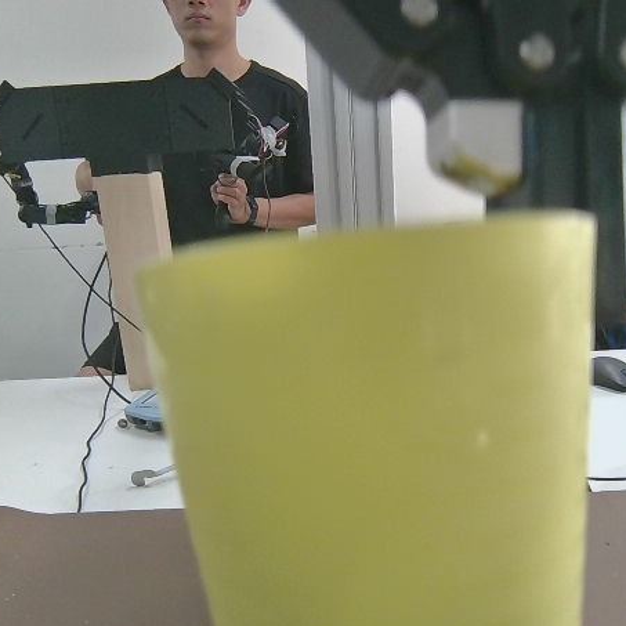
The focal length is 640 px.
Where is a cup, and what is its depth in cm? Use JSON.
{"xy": [375, 393], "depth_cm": 9.2}
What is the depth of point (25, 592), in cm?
49.8
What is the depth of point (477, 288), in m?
0.091
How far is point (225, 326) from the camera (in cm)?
9.5
